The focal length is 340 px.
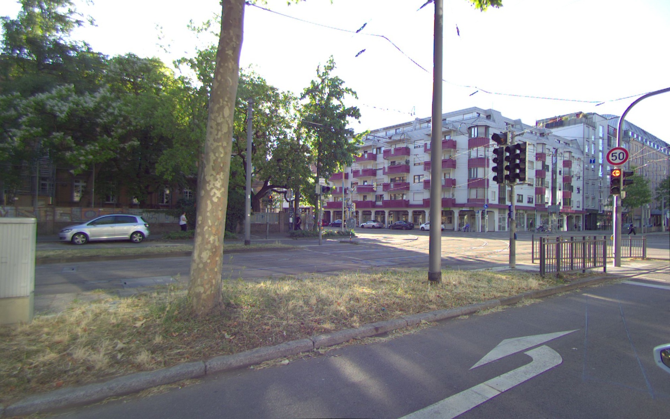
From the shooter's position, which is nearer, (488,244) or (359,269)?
(359,269)

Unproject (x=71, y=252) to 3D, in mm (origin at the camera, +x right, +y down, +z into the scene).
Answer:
(-8645, 1254, 11155)

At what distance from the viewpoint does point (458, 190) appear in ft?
166

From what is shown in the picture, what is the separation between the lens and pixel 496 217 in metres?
51.6

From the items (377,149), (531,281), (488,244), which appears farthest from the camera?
(377,149)

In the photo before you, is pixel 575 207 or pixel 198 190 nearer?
pixel 198 190

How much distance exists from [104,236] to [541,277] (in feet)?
66.3

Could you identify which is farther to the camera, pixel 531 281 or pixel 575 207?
pixel 575 207

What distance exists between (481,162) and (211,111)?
161 feet

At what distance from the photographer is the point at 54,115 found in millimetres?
20461

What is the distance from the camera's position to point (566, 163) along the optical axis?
6471 cm

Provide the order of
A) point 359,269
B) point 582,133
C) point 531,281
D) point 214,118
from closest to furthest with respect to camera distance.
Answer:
point 214,118 → point 531,281 → point 359,269 → point 582,133

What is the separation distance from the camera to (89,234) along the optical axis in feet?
59.1

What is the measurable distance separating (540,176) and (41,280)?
65896 mm

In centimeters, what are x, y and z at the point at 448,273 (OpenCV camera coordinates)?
(239, 127, 738)

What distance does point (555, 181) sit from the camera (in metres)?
63.3

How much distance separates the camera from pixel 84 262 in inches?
415

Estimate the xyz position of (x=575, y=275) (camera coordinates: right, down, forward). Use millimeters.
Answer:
(5605, 1434, 8100)

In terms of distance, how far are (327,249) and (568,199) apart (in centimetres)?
6903

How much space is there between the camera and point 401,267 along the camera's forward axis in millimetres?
9365

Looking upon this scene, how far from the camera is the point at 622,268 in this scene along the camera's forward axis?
10134mm

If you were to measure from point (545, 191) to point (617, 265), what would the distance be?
57.9m

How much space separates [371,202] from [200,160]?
5825 cm
